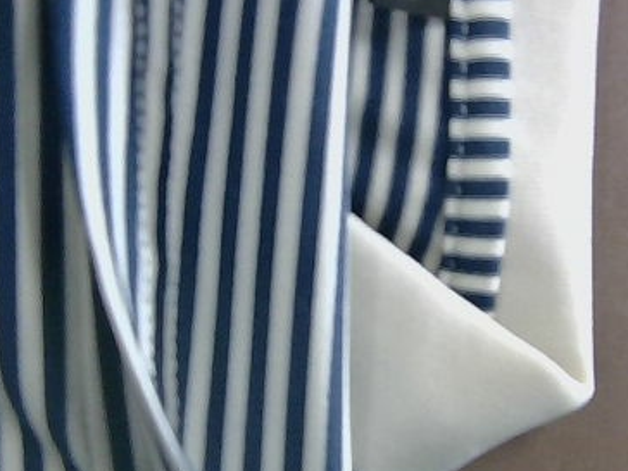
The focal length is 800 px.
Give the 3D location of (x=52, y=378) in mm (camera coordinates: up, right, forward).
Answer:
(-25, -44, 140)

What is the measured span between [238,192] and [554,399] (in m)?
0.069

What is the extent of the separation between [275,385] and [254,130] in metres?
0.044

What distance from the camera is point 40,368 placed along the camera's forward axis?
140 mm

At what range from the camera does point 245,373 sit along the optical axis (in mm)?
137

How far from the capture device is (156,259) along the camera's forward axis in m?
0.145

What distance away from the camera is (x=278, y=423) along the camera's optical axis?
0.135m

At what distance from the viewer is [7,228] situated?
0.139 metres

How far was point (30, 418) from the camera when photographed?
13.9 cm

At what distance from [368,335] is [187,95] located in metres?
0.052

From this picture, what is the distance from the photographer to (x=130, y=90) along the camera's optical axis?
5.70 inches

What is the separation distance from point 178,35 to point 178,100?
0.011 metres

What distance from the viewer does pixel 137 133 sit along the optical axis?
14.5cm

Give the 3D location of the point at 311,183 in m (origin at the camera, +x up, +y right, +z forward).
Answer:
(0.009, 0.000, 0.137)

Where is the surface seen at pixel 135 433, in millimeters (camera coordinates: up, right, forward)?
(-33, -30, 135)

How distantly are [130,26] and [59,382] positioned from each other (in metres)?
0.062

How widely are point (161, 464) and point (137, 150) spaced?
5.4cm

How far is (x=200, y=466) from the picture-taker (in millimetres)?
135

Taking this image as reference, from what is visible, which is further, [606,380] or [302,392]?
[606,380]
